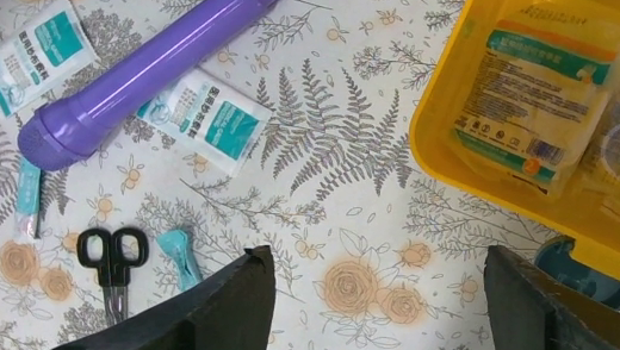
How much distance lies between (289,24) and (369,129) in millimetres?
100

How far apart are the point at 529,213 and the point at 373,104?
174 mm

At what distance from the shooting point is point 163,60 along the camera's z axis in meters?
0.393

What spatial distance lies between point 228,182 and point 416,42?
0.178 m

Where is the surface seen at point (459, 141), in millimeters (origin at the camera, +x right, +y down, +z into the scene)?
(100, -23, 336)

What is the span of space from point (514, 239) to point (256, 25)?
249 mm

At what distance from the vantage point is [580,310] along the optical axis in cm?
8.7

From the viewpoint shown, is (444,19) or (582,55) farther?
(444,19)

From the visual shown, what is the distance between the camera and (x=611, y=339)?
73mm

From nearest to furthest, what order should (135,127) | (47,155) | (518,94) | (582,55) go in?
(582,55)
(518,94)
(47,155)
(135,127)

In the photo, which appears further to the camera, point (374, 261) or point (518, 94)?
point (374, 261)

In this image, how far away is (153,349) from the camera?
79mm

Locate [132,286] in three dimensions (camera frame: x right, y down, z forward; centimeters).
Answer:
(-14.2, 9.1, 44.0)

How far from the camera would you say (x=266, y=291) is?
14.1cm

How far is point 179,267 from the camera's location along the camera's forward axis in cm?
41.8

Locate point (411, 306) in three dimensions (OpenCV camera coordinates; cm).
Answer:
(7.5, 9.7, 37.1)

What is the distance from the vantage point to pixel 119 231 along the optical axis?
0.436 meters

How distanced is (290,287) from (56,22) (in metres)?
0.288

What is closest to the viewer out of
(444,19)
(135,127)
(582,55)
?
(582,55)

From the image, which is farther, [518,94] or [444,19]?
[444,19]

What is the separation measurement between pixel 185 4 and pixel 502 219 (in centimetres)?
29.3

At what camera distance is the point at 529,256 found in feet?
1.132

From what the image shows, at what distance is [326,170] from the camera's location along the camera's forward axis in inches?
15.34
